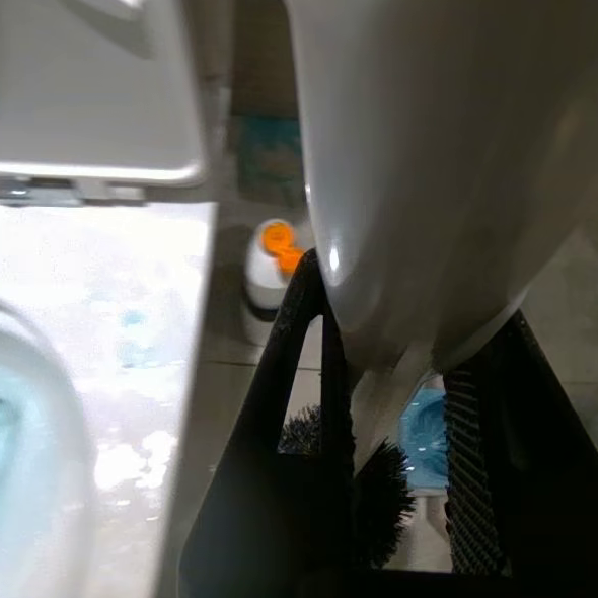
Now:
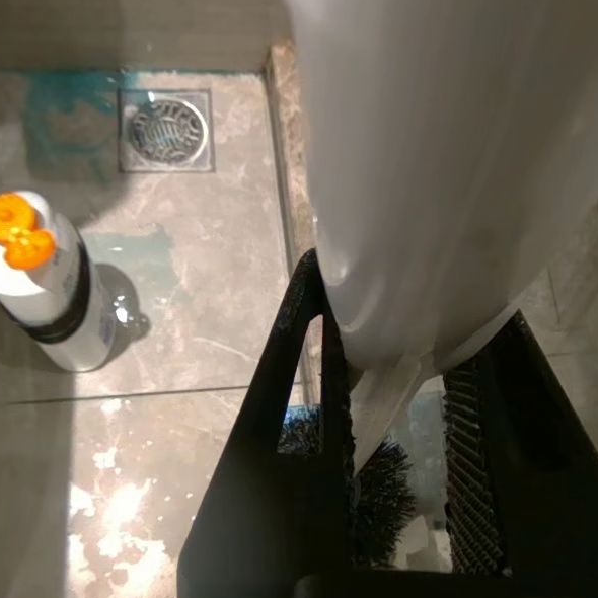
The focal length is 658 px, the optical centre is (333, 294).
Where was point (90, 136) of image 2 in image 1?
[284, 169]
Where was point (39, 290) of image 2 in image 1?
[283, 286]
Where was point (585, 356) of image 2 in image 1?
out of view
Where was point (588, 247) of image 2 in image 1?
out of view
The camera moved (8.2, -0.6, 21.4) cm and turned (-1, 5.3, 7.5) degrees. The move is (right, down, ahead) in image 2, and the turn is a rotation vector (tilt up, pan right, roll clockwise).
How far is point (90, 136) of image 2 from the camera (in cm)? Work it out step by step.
In image 1: (284, 169)
Lens distortion: small
Without the rotation = (284, 169) rotated by (1, -5.3, -7.5) degrees = (205, 167)
Shift in x = 205 - 90 = 115 px
Pixels from centre = 205 - 333 = -128 px
Depth = (focal length * move right - pixels from centre * move ahead) / shift = (658 * 8.2 - (-128) * 21.4) / 115 = (5395.6 - (-2739.2)) / 115 = 8134.8 / 115 = 70.7 cm
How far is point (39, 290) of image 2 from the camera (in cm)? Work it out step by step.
In image 1: (283, 286)
Lens distortion: small
Without the rotation = (283, 286) rotated by (1, -5.3, -7.5) degrees = (220, 285)
Shift in x = 220 - 39 = 181 px
Pixels from centre = 220 - 333 = -113 px
Depth = (focal length * move right - pixels from centre * move ahead) / shift = (658 * 8.2 - (-113) * 21.4) / 181 = (5395.6 - (-2418.2)) / 181 = 7813.8 / 181 = 43.2 cm
